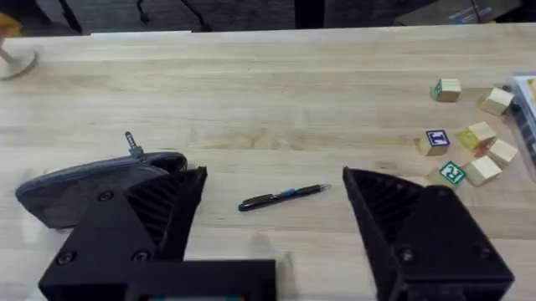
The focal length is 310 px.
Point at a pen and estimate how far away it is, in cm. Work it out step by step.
Pixel: (266, 200)
Edge pixels: (238, 207), (328, 184)
Size in the image = sqrt((328 - 238)**2 + (207 - 184)**2) = 93 px
Real size ~ 14.2 cm
Distance from the camera = focal length * real size / size in the image = 310 * 14.2 / 93 = 47.3 cm
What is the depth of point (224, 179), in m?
0.500
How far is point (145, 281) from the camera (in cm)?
9.7
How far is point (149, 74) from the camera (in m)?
0.649
